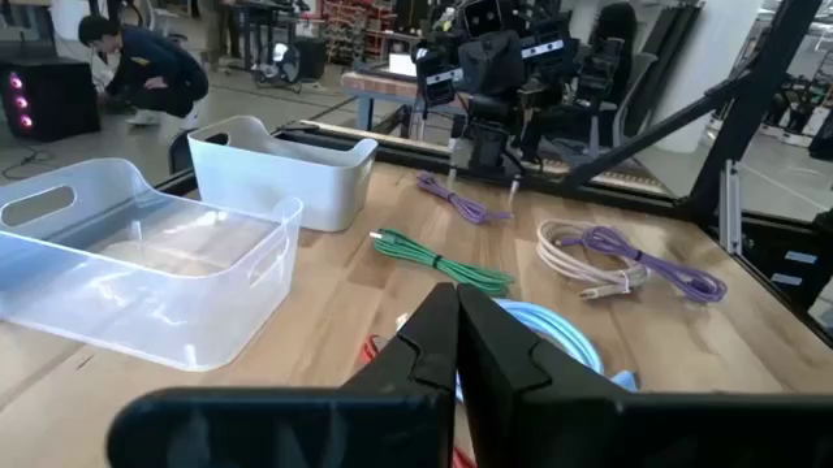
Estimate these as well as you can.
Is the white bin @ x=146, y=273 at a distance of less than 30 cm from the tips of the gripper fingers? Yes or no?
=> Yes
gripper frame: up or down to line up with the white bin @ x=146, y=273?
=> Down
